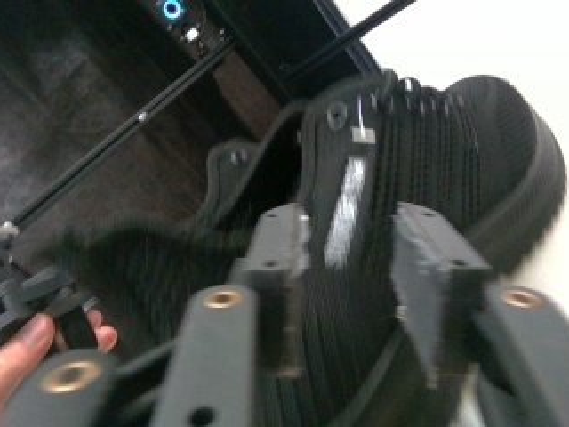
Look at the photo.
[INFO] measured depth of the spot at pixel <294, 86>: 157 cm.
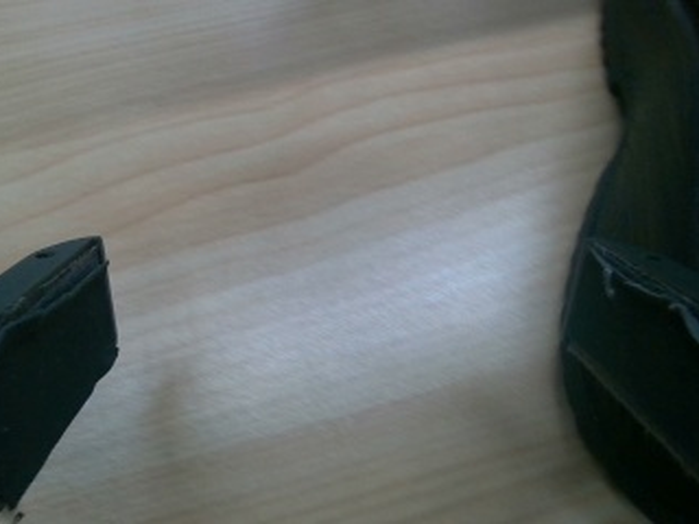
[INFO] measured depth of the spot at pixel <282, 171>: 14 cm.
